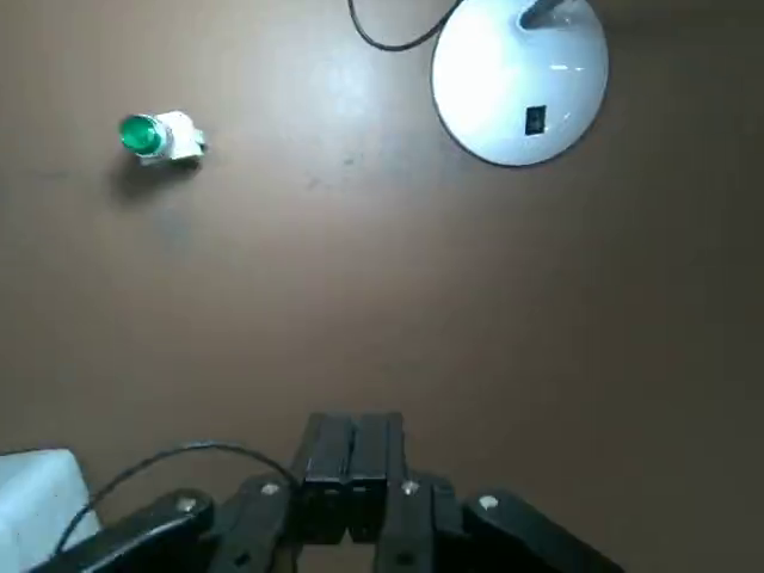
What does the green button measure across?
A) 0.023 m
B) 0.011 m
A)
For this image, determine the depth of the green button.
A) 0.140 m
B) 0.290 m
B)
